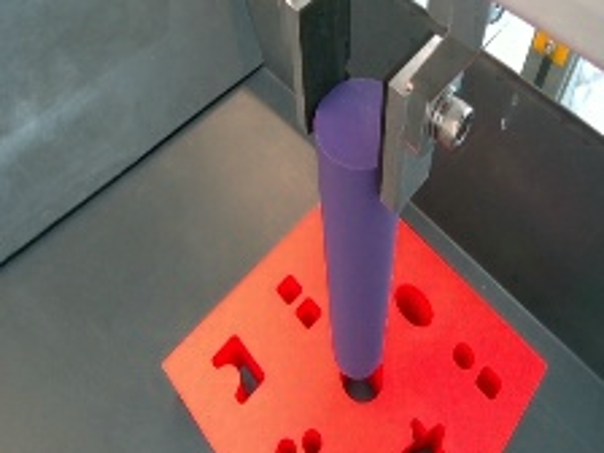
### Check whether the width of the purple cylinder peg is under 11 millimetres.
no

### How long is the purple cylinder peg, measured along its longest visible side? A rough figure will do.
136 millimetres

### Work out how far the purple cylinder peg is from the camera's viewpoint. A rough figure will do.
158 millimetres

